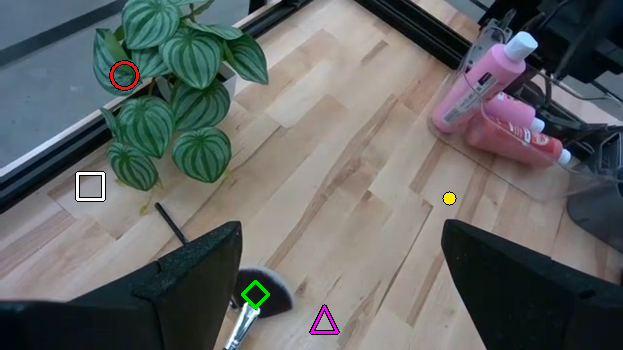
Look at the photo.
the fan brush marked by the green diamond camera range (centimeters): 31.7
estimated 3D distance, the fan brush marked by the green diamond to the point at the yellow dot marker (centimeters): 29.3
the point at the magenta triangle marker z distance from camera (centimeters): 33.3
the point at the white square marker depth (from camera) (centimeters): 33.1
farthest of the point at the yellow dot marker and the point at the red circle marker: point at the yellow dot marker
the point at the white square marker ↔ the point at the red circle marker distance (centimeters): 12.3
